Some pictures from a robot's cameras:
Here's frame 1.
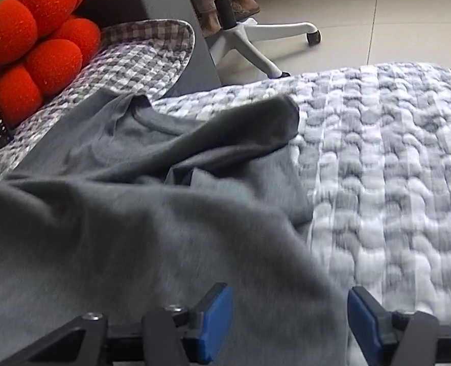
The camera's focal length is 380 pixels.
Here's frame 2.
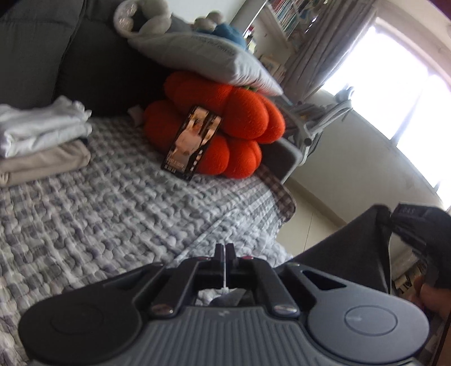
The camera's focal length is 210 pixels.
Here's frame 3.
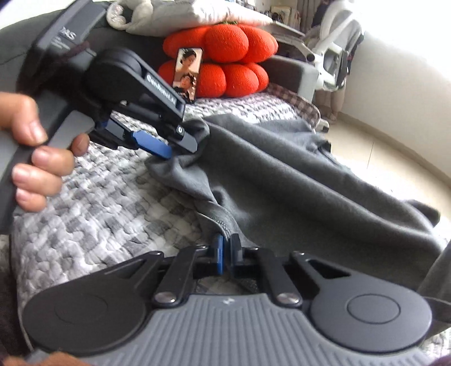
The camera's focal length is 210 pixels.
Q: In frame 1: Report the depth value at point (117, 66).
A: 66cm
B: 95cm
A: A: 66cm
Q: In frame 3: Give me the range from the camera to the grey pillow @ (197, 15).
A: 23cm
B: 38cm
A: B: 38cm
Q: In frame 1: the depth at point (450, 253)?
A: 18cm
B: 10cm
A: A: 18cm
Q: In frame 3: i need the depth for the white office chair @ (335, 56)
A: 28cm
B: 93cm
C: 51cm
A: B: 93cm
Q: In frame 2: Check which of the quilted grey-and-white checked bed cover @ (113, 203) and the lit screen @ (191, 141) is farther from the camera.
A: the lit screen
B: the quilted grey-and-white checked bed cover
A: A: the lit screen
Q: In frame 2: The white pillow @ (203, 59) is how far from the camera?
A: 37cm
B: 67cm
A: A: 37cm
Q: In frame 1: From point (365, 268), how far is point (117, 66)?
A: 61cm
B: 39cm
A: A: 61cm
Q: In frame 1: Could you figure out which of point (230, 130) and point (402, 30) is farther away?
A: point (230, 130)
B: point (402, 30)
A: B: point (402, 30)
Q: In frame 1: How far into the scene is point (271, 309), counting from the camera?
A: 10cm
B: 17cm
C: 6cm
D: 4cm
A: B: 17cm
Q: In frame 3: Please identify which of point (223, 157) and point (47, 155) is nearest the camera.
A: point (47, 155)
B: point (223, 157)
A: A: point (47, 155)
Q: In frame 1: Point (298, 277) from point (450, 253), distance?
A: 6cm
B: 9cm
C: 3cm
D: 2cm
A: B: 9cm
